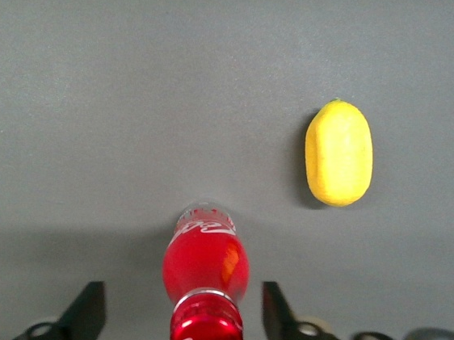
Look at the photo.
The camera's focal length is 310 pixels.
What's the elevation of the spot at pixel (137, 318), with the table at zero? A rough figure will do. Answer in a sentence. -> It's 0 centimeters up.
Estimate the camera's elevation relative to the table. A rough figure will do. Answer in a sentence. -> The camera is at 29 centimeters.
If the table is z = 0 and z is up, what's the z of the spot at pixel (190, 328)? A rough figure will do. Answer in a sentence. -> Its height is 17 centimeters.
